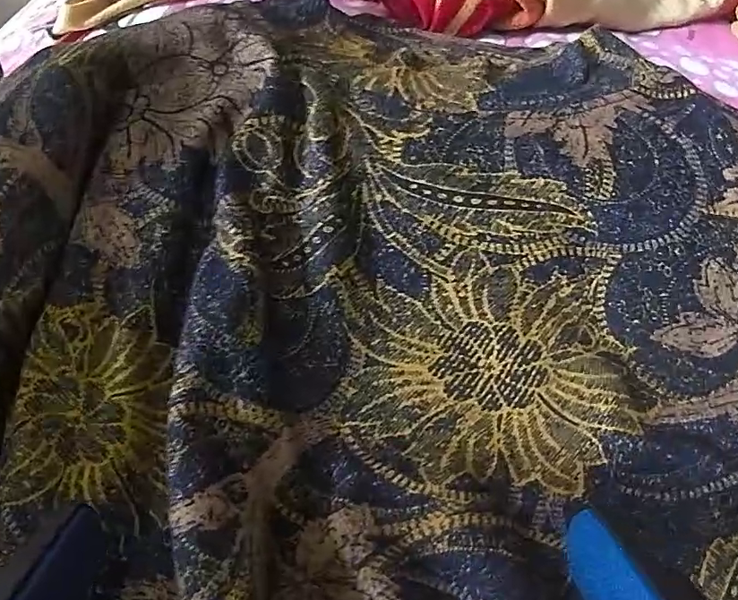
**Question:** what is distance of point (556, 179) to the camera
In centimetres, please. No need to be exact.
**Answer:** In camera coordinates, point (556, 179) has a depth of 19 cm.

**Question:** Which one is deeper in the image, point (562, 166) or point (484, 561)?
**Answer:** Comparing point (484, 561) with point (562, 166), the object at greater depth is point (562, 166).

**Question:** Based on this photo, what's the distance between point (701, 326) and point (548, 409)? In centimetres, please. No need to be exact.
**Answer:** The actual distance between point (701, 326) and point (548, 409) is close to 6 cm.

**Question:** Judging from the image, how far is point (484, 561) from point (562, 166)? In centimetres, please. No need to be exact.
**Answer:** The estimated distance from point (562, 166) to point (484, 561) is 13 cm.

